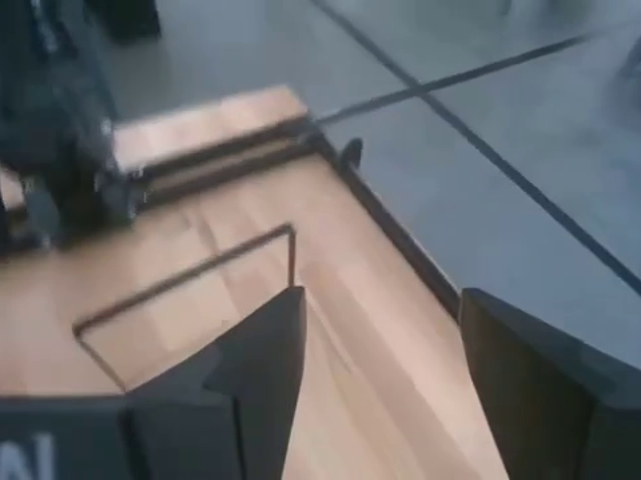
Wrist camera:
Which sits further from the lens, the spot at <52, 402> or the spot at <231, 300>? The spot at <231, 300> sits farther back.
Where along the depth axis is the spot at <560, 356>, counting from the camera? 2.7 inches.
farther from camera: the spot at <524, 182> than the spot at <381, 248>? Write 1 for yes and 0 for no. 1
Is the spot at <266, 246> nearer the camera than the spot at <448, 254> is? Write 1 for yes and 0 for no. 1
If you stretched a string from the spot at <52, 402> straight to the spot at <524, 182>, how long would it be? About 88.5 inches, straight-line.
